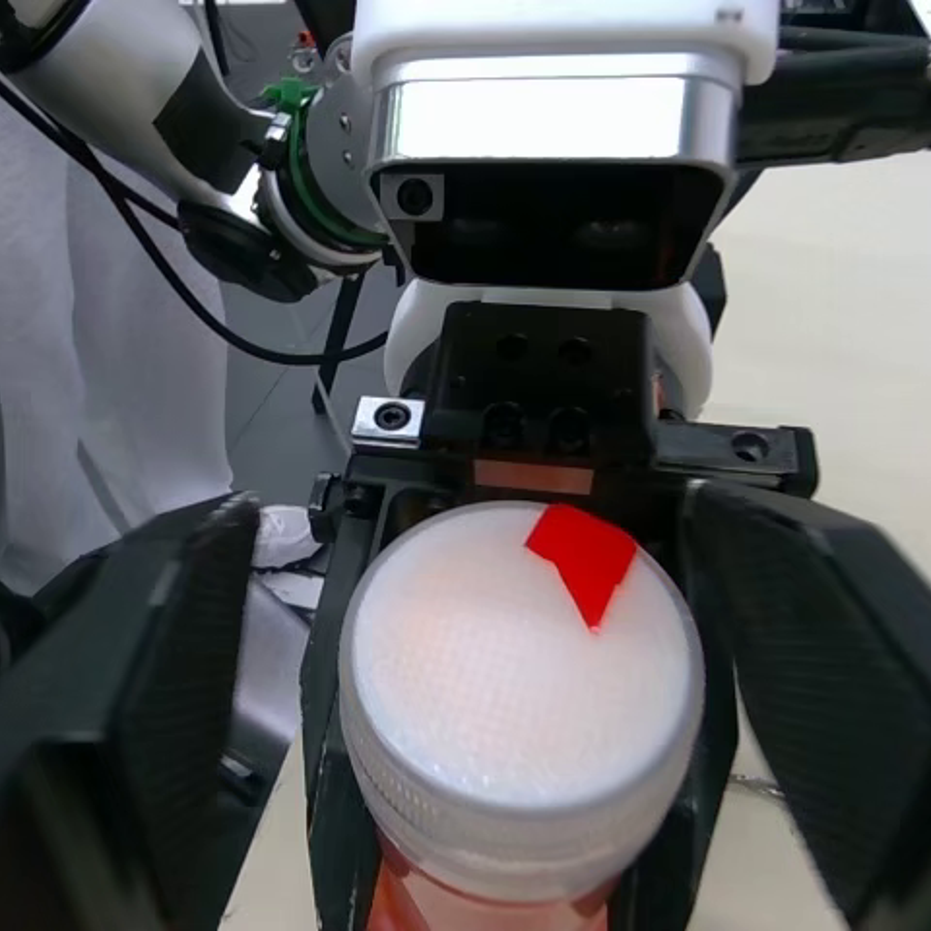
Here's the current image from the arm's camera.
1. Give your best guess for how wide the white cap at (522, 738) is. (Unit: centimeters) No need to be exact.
Looks like 4 centimetres.
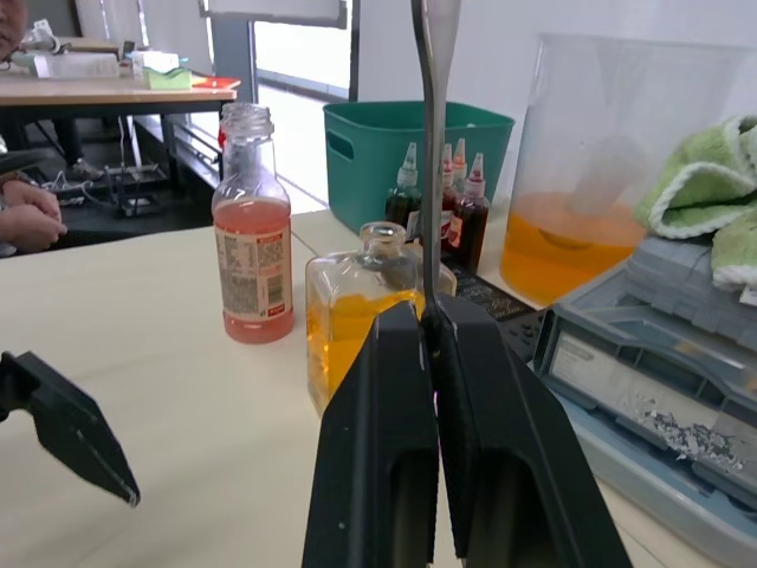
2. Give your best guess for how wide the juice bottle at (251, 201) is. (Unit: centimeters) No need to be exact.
Looks like 6 centimetres.
